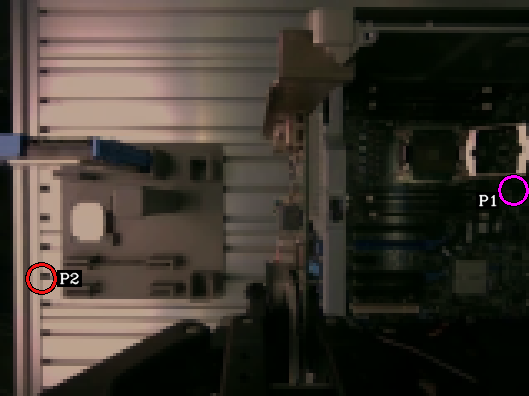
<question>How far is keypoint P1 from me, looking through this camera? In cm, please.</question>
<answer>Around 41.7 centimeters.</answer>
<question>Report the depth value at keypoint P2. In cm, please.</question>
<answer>Around 44.6 centimeters.</answer>
